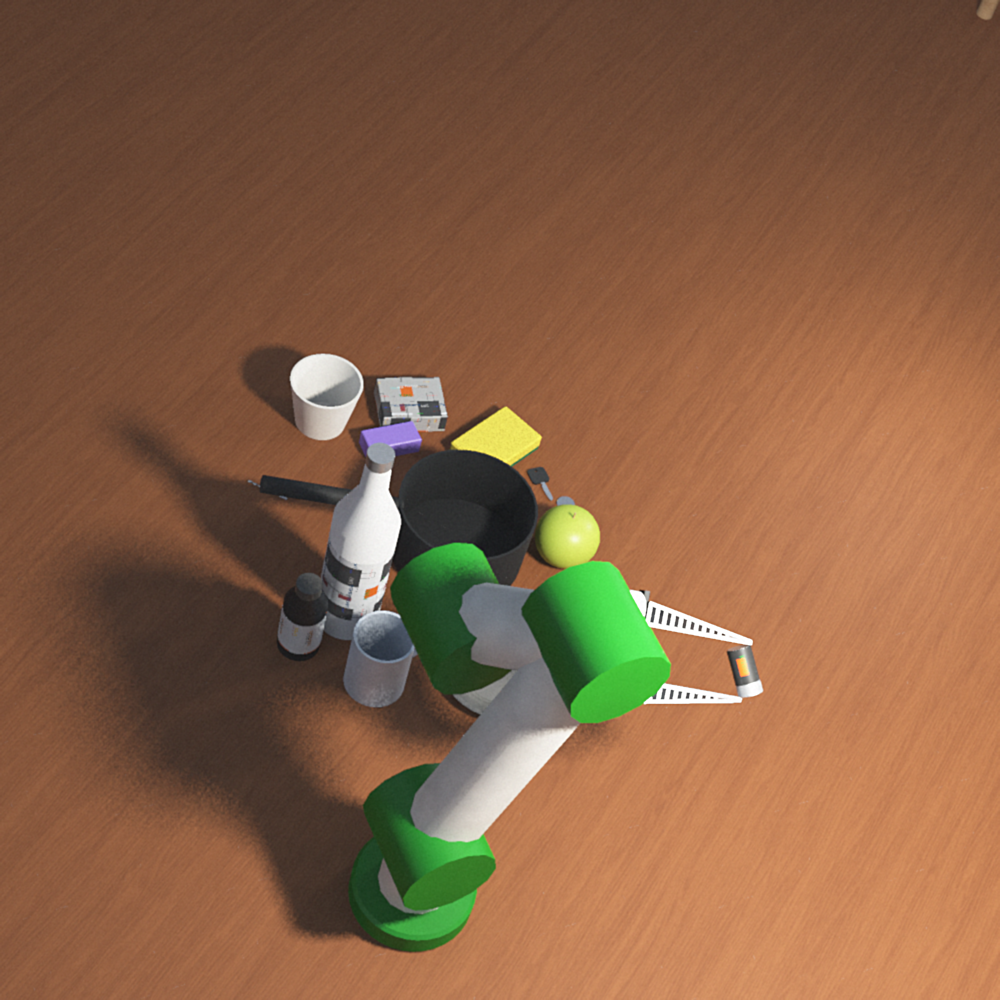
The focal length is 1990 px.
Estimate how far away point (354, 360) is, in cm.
263.4
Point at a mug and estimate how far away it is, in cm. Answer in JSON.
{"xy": [378, 659], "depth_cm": 233.9}
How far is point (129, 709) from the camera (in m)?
2.239
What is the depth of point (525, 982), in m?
2.121
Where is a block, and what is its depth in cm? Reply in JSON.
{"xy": [394, 436], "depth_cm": 253.0}
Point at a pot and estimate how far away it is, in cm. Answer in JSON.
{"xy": [449, 507], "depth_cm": 250.2}
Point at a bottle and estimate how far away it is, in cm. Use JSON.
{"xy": [302, 619], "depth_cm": 225.7}
